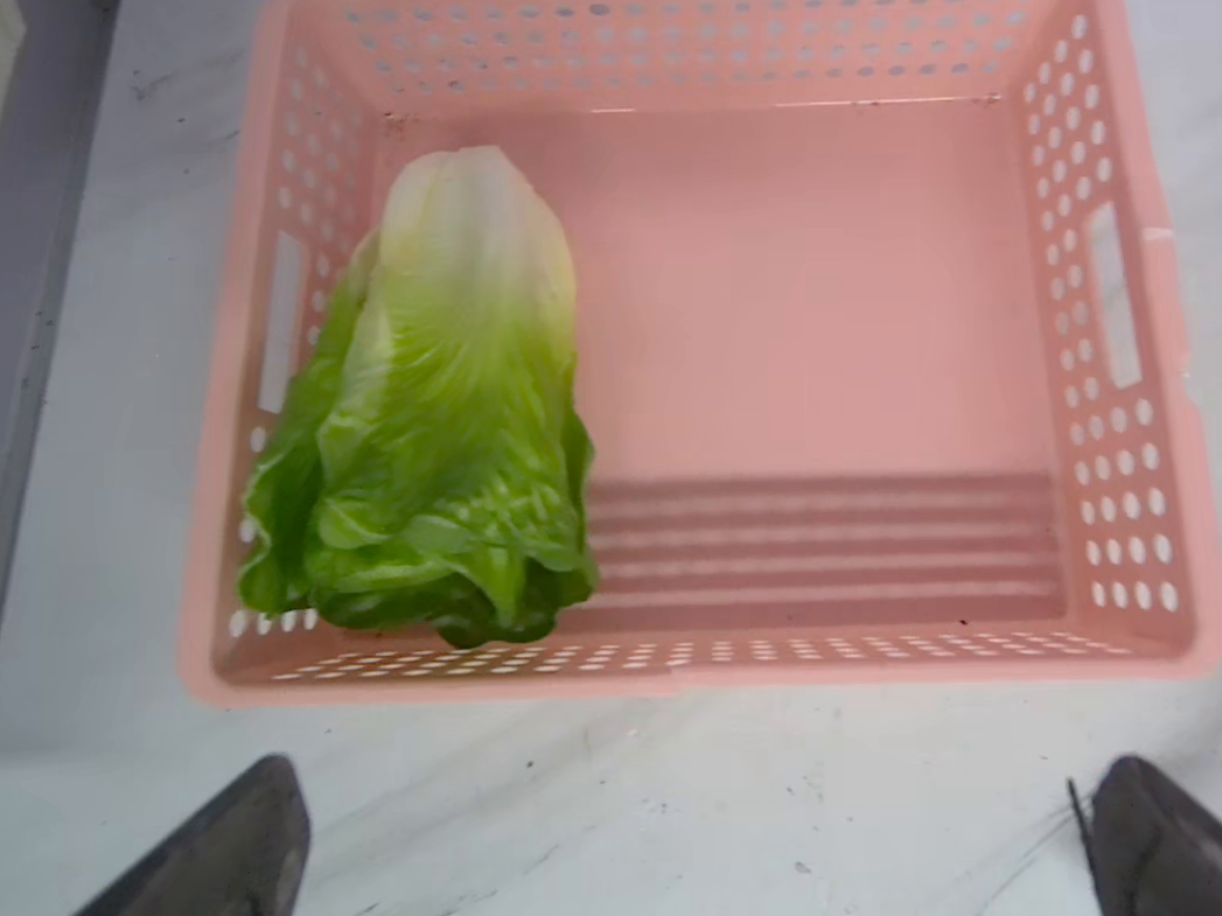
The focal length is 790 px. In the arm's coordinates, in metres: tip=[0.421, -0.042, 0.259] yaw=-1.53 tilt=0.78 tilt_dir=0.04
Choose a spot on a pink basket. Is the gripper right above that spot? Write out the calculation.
Pink basket: at (700, 673)
Going straight down, the gripper lands at: (717, 695)
Error right in the picture ≈ -0.005 m
Error up in the picture ≈ 0.006 m
Picture right, in the arm's axes = (cos(yaw), sin(yaw)) = (cos(-1.53), sin(-1.53)) = (0.041, -0.999)
Picture up, in the arm's axes = (-sin(yaw), cos(yaw)) = (0.999, 0.041)
Move = error right · picture right + error up · picture up = -0.005 · (0.041, -0.999) + 0.006 · (0.999, 0.041) = (0.006, 0.005) m
Goal = tip + move = (0.421, -0.042) + (0.006, 0.005) = (0.427, -0.037) m
Length of the move = √(0.006² + 0.005²) = 0.008 m
Lined up (within 0.02 m)? 0.008 < 0.02, so yes
